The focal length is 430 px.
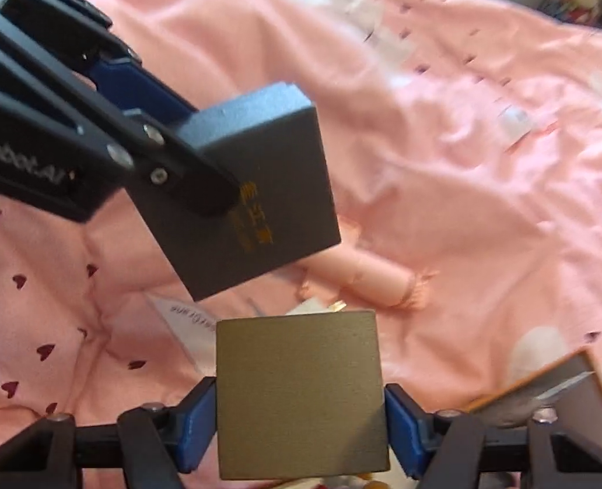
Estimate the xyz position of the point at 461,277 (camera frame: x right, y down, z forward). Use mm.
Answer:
(135, 26, 351)

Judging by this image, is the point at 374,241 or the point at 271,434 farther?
the point at 374,241

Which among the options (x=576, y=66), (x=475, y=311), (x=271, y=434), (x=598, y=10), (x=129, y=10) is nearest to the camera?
(x=271, y=434)

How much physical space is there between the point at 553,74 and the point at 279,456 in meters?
0.715

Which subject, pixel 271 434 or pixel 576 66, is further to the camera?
pixel 576 66

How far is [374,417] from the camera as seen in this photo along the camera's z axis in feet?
0.405

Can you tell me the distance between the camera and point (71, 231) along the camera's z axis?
0.944ft

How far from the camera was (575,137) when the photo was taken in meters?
0.509

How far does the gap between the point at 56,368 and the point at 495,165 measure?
429 mm

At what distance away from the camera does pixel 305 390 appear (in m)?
0.128

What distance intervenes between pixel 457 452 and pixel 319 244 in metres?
0.126

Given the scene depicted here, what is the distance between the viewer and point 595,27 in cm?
163.8

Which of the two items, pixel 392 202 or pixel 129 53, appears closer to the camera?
pixel 129 53

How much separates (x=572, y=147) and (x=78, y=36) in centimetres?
57.9

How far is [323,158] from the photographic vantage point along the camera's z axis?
0.164 meters

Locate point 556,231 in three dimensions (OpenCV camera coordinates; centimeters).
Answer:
(25.7, -1.8, 38.8)

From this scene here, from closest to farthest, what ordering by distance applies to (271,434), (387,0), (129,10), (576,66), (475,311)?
1. (271,434)
2. (129,10)
3. (475,311)
4. (387,0)
5. (576,66)

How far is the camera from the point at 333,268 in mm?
328

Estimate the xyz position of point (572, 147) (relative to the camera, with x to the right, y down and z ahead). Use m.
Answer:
(0.364, -0.140, 0.498)

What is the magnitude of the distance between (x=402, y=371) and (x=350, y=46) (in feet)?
0.936

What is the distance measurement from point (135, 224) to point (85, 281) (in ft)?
0.197

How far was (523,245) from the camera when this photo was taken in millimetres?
358

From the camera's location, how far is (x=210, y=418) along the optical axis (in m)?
0.115
